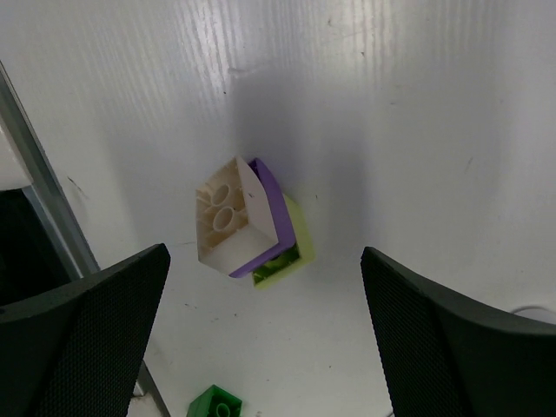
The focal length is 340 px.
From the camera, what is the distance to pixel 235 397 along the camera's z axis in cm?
29.3

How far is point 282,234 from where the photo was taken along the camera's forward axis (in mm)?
162

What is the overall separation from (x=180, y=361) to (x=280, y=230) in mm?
182

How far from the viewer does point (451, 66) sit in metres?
0.17

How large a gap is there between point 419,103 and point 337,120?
4.2 cm

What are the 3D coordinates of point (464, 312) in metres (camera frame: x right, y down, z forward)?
(0.045, 0.024, 0.080)

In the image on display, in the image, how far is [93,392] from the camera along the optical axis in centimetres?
9.0

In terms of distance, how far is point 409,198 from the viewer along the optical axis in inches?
7.82

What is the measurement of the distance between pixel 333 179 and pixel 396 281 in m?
0.10

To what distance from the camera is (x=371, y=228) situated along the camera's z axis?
0.21 m

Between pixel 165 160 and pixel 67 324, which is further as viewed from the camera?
pixel 165 160

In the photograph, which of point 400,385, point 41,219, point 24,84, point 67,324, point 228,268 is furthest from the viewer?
point 41,219

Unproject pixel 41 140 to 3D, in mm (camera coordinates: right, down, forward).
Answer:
(-141, -42, 201)

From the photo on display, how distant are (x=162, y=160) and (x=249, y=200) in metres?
0.07

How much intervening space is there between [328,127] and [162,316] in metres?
0.18

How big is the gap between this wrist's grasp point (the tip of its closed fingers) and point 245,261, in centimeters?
1.3

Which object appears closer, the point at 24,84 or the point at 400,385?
the point at 400,385

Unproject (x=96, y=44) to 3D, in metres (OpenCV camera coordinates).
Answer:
(-0.093, -0.086, 0.174)

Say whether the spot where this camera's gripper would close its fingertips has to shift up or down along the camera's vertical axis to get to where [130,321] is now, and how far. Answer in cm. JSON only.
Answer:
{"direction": "down", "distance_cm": 1.9}

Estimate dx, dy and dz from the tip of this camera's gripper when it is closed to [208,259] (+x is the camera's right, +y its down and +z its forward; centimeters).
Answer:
(-2.5, 0.4, 0.4)

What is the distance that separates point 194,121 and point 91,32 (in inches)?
2.61

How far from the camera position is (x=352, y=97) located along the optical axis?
176 millimetres

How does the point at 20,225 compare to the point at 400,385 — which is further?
the point at 20,225

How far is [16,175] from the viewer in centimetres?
20.5

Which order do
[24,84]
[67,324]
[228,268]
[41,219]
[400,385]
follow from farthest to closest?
[41,219] → [24,84] → [228,268] → [400,385] → [67,324]

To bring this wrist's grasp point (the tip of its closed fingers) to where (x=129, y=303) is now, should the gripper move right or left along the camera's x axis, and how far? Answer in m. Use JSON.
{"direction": "left", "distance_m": 0.043}

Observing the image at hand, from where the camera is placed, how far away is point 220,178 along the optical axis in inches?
7.38
